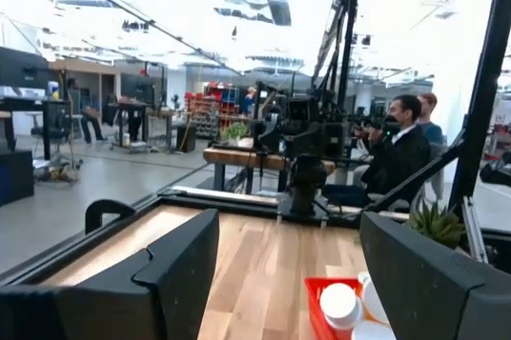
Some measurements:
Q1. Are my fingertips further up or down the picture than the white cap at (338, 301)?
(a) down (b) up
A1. (b) up

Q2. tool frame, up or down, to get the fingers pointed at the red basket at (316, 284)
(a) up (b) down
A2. (b) down

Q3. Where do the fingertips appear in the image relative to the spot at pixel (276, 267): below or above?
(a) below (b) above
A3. (b) above

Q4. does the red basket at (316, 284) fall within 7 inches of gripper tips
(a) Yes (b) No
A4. (b) No

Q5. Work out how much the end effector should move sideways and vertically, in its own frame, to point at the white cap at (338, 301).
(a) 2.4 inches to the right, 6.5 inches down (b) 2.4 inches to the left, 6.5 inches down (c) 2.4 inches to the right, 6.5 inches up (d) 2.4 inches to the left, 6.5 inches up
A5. (a) 2.4 inches to the right, 6.5 inches down

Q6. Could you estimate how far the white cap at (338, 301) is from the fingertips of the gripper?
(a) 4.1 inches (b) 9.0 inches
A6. (b) 9.0 inches

